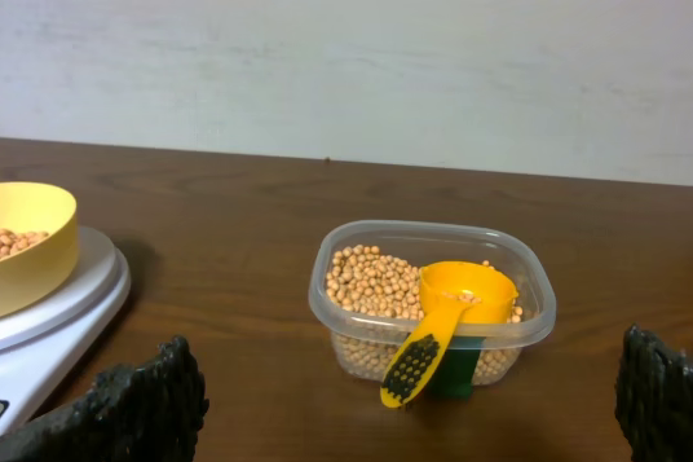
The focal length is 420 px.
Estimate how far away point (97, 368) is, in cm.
27.8
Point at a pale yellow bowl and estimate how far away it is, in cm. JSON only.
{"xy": [31, 206], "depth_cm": 30.8}
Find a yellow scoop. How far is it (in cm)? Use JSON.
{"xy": [453, 280], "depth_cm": 31.1}
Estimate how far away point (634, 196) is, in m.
0.60
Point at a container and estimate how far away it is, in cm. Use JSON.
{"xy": [427, 243], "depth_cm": 33.0}
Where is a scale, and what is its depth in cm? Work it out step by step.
Location: (43, 337)
Endpoints: (16, 311), (75, 360)
Apparent size = √((75 − 16)² + (360 − 311)²) = 77 px
Physical size ≈ 4.6 cm
Distance from the camera = focal length × physical size ÷ apparent size = 420 × 4.6 ÷ 77 = 25.1 cm
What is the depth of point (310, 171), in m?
0.57
